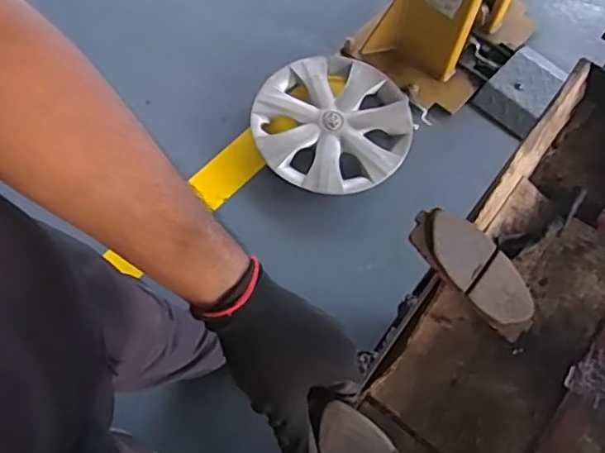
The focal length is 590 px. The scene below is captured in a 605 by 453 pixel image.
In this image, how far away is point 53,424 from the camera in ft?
1.195

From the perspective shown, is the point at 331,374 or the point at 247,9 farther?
the point at 247,9

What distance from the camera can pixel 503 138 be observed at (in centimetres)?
162.8

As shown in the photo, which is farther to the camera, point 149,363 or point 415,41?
point 415,41

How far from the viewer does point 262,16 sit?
172.2 centimetres

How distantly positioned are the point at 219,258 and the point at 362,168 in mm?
1145

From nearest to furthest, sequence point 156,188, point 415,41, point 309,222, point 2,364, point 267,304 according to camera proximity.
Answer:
point 2,364, point 156,188, point 267,304, point 309,222, point 415,41

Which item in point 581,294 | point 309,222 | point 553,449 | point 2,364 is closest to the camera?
point 2,364

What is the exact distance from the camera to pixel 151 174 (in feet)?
1.176

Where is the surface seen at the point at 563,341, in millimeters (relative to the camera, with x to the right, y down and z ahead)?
(232, 103, 525)

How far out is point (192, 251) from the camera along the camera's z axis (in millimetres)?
366

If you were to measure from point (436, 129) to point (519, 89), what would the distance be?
292 millimetres

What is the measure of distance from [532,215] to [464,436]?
0.222 m

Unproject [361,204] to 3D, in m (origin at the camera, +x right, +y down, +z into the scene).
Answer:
(0.145, -0.054, 1.450)

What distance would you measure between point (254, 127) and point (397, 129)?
37.5 cm

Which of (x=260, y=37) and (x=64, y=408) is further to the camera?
(x=260, y=37)

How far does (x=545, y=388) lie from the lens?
1.655 ft

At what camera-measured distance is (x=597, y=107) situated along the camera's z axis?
2.077 ft

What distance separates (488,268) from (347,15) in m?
1.409

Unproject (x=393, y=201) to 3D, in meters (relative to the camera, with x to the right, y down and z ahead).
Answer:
(0.226, -0.062, 1.459)

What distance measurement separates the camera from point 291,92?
1565mm

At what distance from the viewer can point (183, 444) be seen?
1178mm

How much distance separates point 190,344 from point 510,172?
706mm
